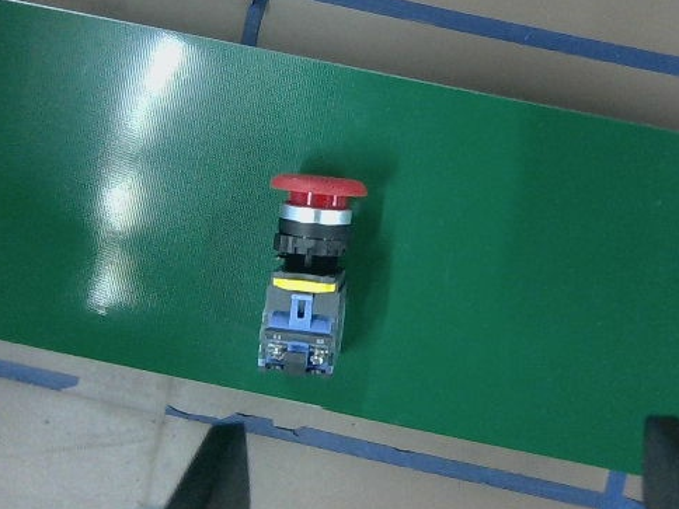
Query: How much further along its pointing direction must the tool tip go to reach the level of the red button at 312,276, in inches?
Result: About 4.3in.
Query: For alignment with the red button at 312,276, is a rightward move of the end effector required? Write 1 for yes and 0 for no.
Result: 0
